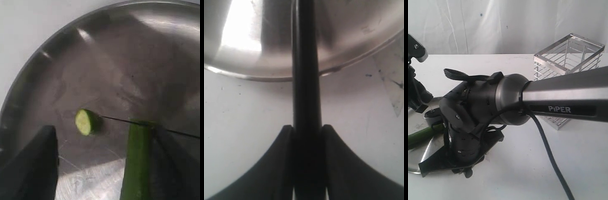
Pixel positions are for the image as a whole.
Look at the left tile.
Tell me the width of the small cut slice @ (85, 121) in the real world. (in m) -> 0.022 metres
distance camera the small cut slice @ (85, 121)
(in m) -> 0.246 metres
